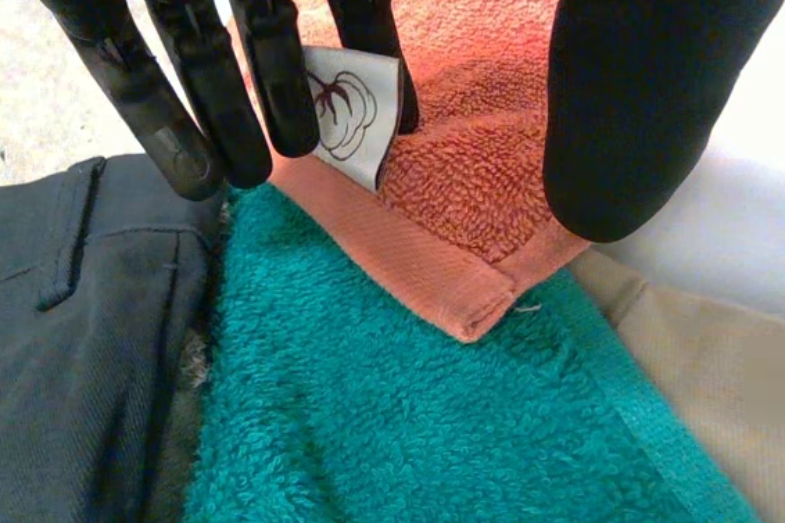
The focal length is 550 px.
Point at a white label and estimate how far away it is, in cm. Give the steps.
Position in the image: (348, 115)
Edge pixels: (352, 50), (352, 178)
Span in pixels = 178 - 50 = 128 px
Physical span: about 3.2 cm
Distance = focal length * physical span / span in pixels = 550 * 3.2 / 128 = 13.8 cm
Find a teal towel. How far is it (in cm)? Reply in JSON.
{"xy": [386, 448], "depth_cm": 10.1}
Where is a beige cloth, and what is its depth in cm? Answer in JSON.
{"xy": [719, 378], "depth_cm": 8.4}
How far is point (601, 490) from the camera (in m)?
0.083
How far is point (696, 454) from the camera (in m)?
0.080
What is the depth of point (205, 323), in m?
0.134
